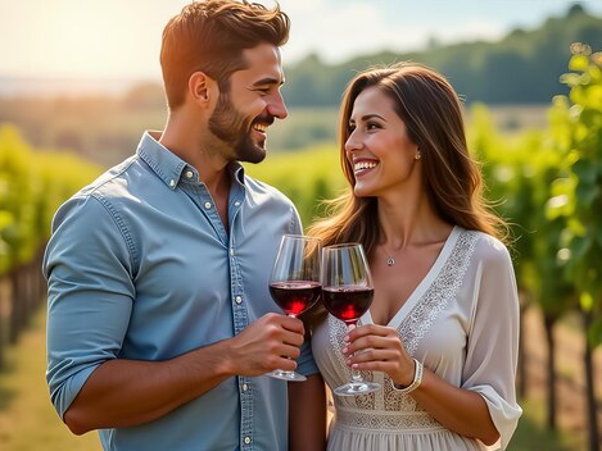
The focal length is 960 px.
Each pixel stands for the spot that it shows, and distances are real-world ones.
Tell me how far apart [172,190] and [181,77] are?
1.32 ft

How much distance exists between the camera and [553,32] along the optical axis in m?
57.0

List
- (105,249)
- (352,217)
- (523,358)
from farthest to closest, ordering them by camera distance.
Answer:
(523,358)
(352,217)
(105,249)

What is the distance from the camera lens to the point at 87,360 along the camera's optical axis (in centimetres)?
274

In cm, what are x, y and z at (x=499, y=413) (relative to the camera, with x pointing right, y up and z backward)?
(64, -61, -312)

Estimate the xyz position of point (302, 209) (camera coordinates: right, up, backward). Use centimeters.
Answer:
(3, 32, -1900)

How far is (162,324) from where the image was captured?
2.90m

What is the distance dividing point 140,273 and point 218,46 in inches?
31.4

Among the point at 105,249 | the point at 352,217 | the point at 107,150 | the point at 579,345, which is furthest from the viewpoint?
the point at 107,150

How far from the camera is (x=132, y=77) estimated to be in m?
61.3

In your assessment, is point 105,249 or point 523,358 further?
point 523,358

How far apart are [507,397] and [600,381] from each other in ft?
42.0

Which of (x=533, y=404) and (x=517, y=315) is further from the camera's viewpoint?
(x=533, y=404)

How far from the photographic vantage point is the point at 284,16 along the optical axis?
331 cm

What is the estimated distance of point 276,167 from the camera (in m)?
25.9

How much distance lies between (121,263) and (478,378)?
48.2 inches

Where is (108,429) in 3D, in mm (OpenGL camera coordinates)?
(-614, -653, -3070)

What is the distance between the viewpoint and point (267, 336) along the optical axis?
264cm

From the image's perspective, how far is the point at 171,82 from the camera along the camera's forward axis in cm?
326

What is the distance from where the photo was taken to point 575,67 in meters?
6.96

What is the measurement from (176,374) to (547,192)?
8.09 meters

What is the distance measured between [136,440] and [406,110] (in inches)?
56.7
